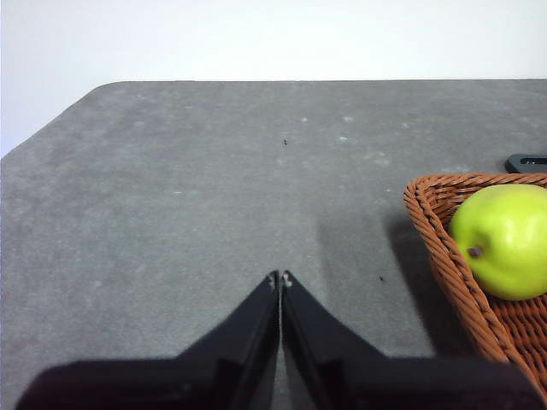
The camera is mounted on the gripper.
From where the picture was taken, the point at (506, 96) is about 65.7 cm away.
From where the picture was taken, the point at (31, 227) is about 35.5 cm away.
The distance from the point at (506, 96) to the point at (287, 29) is 38.9 cm.
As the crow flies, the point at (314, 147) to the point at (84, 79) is 49.0 cm.
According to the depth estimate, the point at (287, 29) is 68.3 cm from the camera.
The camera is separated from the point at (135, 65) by 71.0 cm.
